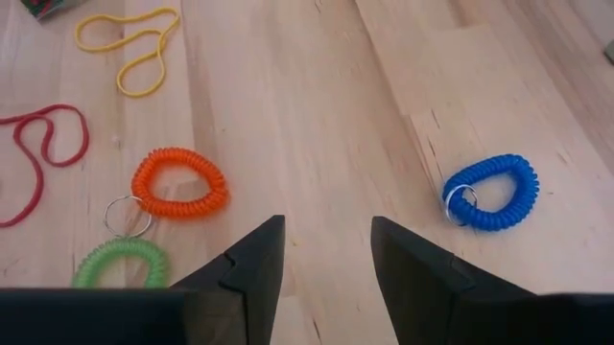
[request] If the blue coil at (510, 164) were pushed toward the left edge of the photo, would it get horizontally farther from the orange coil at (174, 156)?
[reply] no
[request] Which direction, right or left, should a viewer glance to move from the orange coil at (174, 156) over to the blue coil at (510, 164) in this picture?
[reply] right
